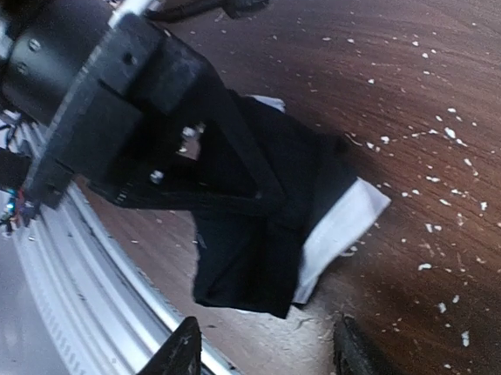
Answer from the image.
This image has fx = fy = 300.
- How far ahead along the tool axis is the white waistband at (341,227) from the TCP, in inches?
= 2.0
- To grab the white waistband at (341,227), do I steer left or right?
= right
